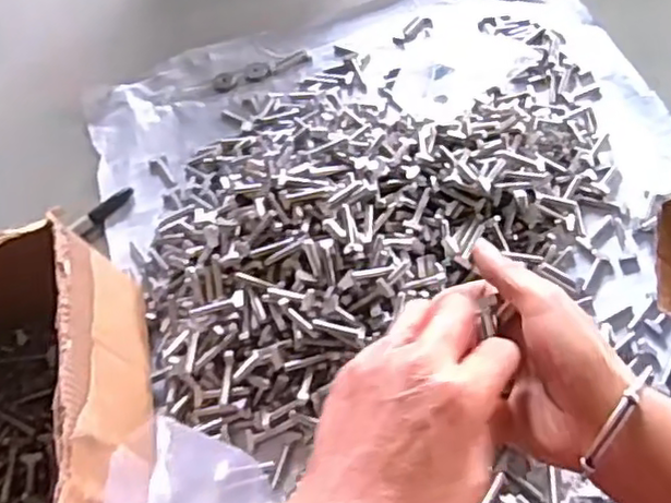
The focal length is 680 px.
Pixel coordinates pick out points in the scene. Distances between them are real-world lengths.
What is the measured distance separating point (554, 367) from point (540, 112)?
1.987ft

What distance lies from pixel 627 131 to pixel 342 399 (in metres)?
0.654

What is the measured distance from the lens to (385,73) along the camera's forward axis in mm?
943

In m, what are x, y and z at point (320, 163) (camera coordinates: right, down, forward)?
(-0.013, -0.105, 0.805)

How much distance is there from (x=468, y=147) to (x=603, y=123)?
0.190 meters

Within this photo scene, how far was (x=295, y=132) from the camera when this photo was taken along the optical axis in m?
0.847

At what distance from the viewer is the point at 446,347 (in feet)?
1.015

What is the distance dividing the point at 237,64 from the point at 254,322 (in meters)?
0.420

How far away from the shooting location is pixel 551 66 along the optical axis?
87.8 centimetres

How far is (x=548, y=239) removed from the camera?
29.69 inches

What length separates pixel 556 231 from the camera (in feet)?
2.508

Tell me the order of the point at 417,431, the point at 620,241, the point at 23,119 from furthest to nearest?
the point at 23,119, the point at 620,241, the point at 417,431

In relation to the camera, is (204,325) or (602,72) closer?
(204,325)

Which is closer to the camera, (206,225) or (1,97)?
(206,225)

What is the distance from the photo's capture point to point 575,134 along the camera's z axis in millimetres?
816

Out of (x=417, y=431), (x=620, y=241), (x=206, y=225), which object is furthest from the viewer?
(x=206, y=225)

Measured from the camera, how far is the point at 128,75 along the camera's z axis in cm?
103.0

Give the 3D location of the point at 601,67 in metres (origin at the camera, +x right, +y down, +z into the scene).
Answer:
(0.367, -0.255, 0.866)

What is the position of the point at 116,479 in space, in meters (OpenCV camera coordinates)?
(-0.169, 0.181, 0.651)

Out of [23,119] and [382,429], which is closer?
[382,429]

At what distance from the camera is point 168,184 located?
92.9 cm

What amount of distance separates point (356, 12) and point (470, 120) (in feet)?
1.033

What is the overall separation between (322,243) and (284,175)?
9.4cm
